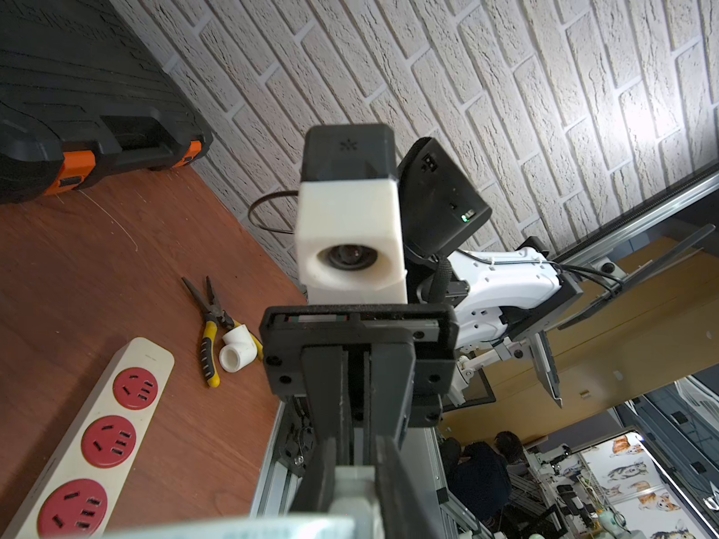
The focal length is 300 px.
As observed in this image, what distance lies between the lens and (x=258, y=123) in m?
0.610

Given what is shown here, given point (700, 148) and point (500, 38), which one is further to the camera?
point (700, 148)

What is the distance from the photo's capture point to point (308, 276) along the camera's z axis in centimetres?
13.6

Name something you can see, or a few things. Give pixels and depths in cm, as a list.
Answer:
- white pipe elbow [238, 352]: 37.6 cm

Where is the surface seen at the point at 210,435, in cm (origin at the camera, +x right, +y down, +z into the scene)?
(-16.3, 16.9, 32.4)

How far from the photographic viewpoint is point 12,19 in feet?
0.960

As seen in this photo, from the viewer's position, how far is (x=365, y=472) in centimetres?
7.1

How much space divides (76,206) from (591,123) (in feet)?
2.715

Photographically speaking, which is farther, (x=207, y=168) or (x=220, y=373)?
(x=207, y=168)

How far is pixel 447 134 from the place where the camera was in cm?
61.2

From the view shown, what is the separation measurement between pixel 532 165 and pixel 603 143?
135mm

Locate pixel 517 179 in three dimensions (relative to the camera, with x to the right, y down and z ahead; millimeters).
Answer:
(333, -177, 646)

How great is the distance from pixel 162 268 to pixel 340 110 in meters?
0.422

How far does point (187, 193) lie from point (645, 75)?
83.4 cm

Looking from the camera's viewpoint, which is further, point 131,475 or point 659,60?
point 659,60

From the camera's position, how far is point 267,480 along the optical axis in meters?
0.357

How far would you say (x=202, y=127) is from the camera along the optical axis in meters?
0.520

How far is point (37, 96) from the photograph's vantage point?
0.270 m
